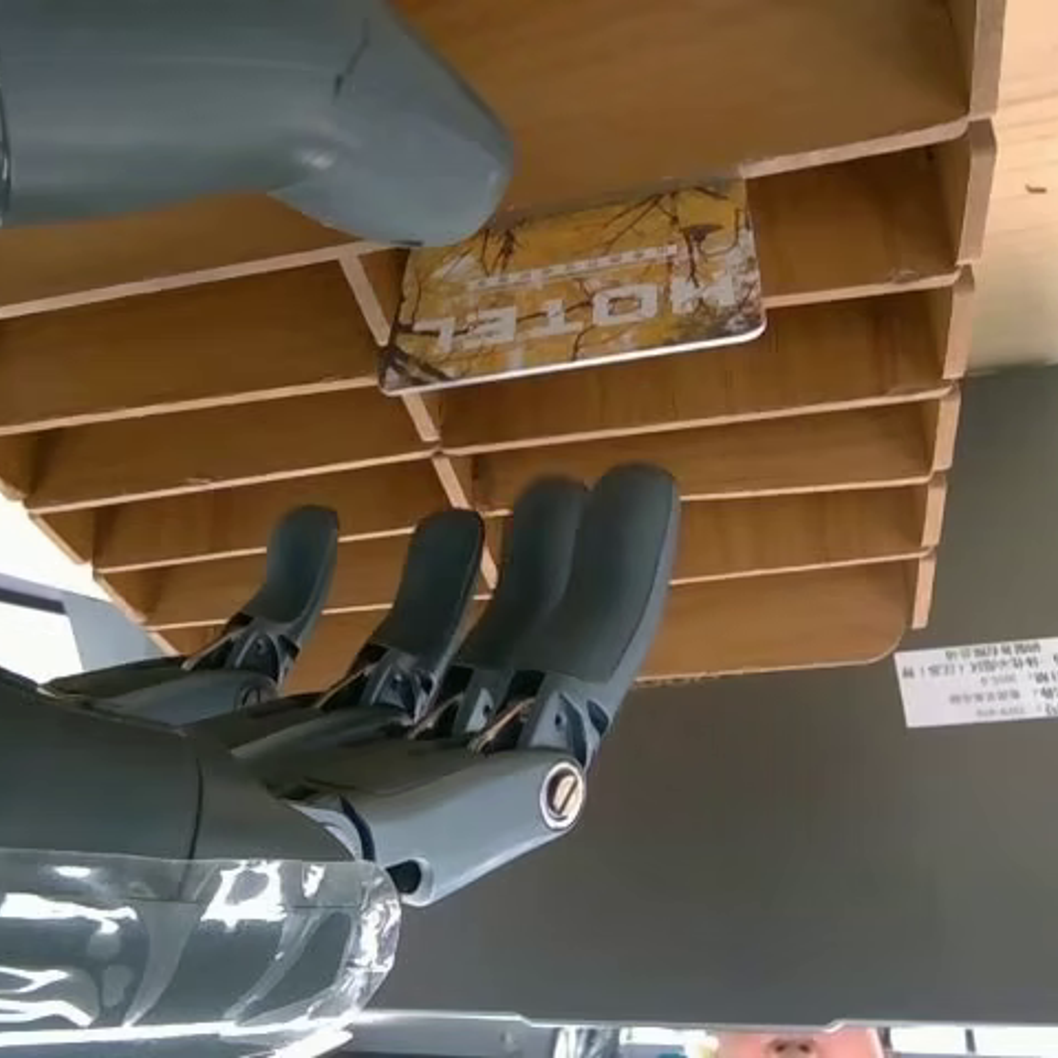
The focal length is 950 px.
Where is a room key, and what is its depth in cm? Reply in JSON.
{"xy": [580, 289], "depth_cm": 13.1}
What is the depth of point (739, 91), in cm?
13.8
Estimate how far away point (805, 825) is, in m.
0.298
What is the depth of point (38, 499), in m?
0.212
